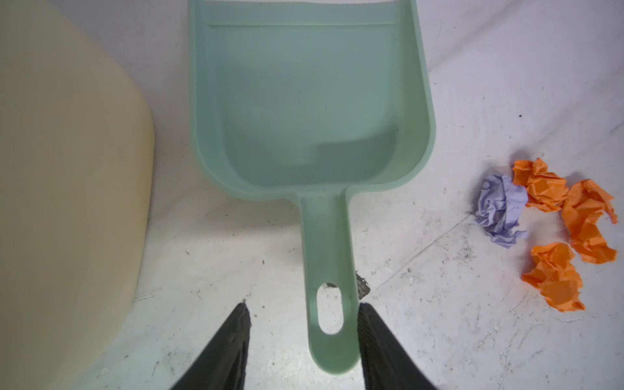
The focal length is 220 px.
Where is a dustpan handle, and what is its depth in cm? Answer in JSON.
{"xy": [328, 255], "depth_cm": 11.3}
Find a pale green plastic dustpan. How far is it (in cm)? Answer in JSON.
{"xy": [313, 126], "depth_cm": 15.1}
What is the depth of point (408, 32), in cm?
15.6
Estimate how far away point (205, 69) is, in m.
0.142
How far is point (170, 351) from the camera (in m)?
0.144
